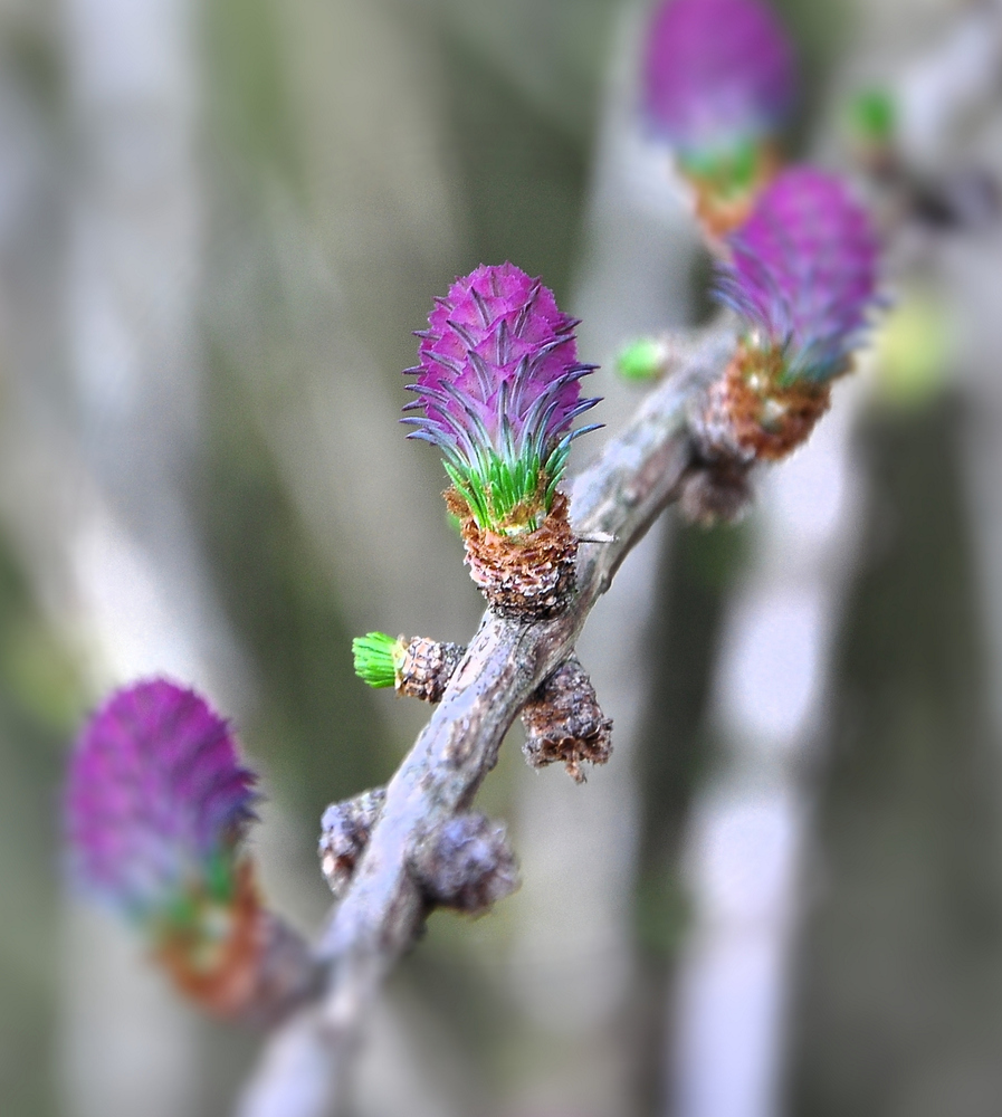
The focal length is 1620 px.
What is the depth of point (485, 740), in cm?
11.7
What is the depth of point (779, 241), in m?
0.143
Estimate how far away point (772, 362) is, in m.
0.142
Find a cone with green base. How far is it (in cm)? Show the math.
Pixel: (504, 431)
Edge pixels: (487, 267), (527, 619)
Size in the image = √((527 - 487)² + (619 - 267)²) = 354 px
Actual size ≈ 2.5 cm
Distance = focal length × actual size / size in the image = 1620 × 2.5 / 354 = 11.4 cm
